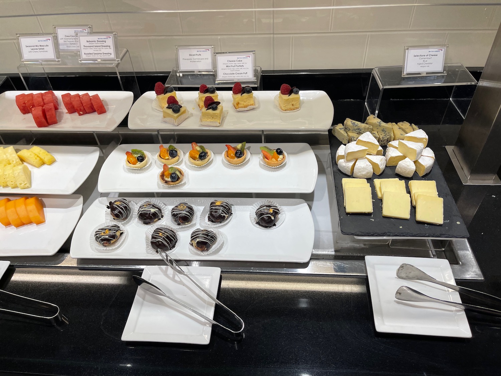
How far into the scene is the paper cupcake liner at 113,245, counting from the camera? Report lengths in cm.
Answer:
99.4cm.
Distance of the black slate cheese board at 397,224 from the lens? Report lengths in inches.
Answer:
Looks like 38.2in.
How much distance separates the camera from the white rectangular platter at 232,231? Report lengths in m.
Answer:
1.013m.
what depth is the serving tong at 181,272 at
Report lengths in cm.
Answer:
Maybe 94.6cm.
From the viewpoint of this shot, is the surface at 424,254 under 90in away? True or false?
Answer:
True
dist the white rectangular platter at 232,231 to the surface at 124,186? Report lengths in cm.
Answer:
Approximately 28.5cm.
